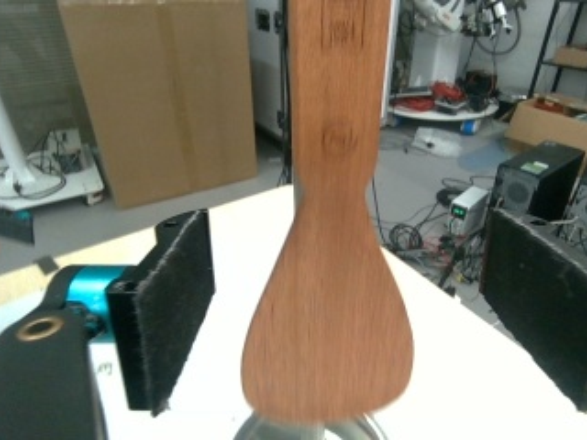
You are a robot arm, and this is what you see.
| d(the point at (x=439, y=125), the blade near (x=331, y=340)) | 301 cm. |
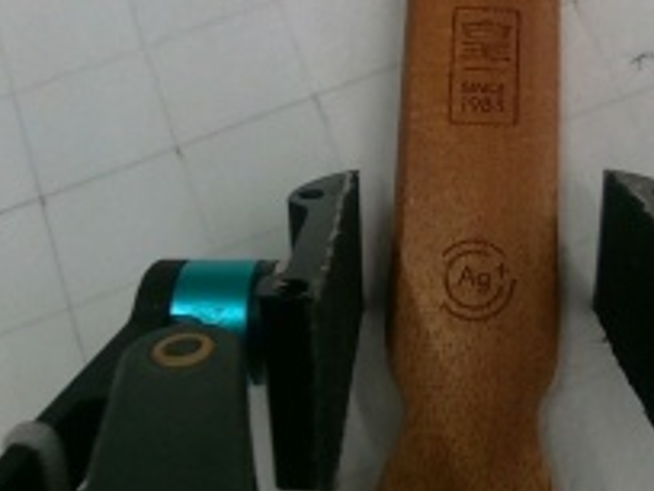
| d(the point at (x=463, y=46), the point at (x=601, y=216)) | 3 cm. |
